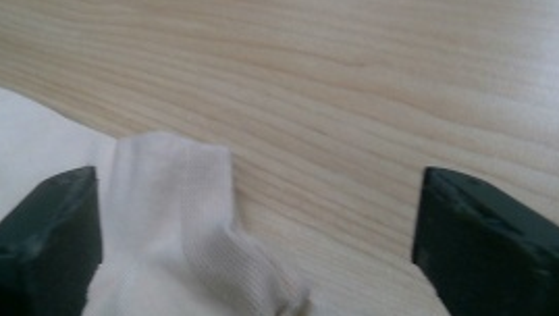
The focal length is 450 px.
Input: Who's farther from the camera here, the spot at pixel (59, 242) or the spot at pixel (154, 217)?
Output: spot at pixel (154, 217)
Input: Find the distance between the spot at pixel (551, 3) and the spot at pixel (80, 269). Answer in cm. Round it. Number only.
Output: 23
Input: What distance separates the spot at pixel (395, 242) from the camera in cm? Round it. Number only.
Output: 15
Input: How much further from the camera does the spot at pixel (551, 3) appear to be than the spot at pixel (80, 269) in cm? Round it. Number only.
Output: 14
Input: Please tell me the depth of the spot at pixel (456, 90) as seen from the camera. Answer in cm. Round it. Number only.
Output: 19
Input: Tell me the distance from the viewpoint to the spot at pixel (410, 312). Answer in cm. Round it. Number only.
Output: 13
